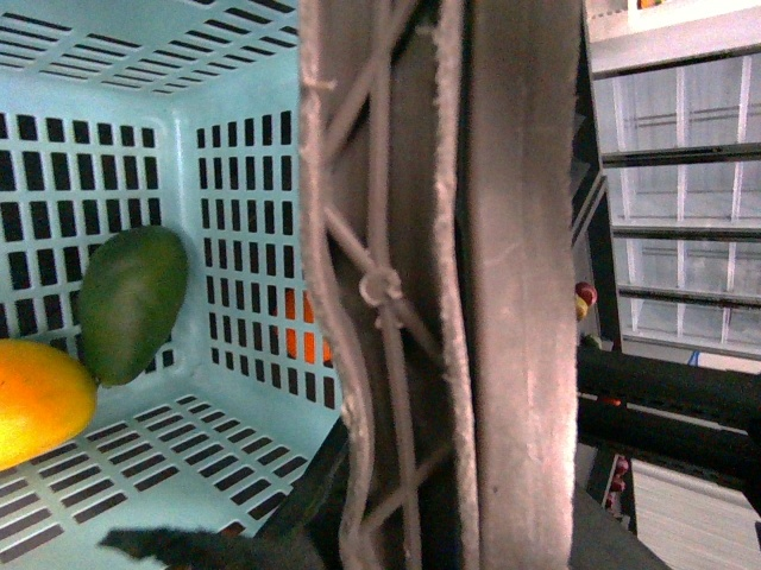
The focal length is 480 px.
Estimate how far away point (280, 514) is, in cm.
7.8
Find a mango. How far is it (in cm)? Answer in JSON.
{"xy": [36, 398], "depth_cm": 23.6}
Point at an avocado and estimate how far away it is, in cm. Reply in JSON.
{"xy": [129, 303], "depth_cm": 27.5}
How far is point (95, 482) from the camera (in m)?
0.258
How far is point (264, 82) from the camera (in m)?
0.274
